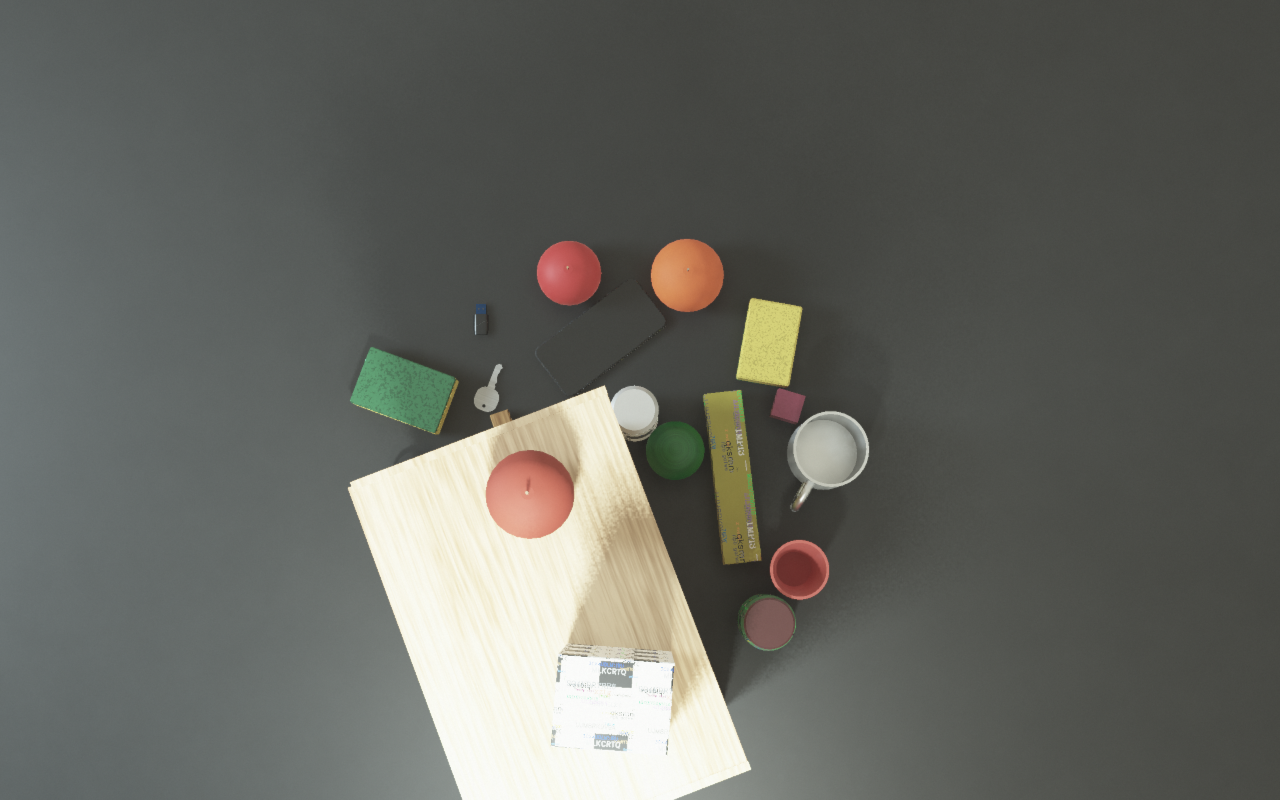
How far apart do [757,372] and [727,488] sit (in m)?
0.137

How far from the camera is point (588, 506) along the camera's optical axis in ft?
5.108

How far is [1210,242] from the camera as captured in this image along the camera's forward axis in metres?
2.172

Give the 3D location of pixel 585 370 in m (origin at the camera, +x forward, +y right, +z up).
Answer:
(2.153, -0.063, 0.034)

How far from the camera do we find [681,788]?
1537 millimetres

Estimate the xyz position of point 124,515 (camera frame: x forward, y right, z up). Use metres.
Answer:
(2.149, -0.594, -0.133)

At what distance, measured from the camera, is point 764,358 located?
2.129 meters

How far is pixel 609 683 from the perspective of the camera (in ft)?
4.525

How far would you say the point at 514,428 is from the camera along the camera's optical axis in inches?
61.50

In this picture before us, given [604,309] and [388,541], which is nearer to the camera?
[388,541]

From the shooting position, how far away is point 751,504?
2.110 metres

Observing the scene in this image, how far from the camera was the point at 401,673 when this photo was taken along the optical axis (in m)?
2.133

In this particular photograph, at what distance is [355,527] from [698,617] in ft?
1.337

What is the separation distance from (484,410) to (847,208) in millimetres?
483

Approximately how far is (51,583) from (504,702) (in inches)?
32.41

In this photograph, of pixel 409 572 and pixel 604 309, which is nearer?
pixel 409 572

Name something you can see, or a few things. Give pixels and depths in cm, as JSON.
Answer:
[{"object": "block", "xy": [787, 406], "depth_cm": 212.5}, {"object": "mug", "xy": [826, 453], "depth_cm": 214.9}]
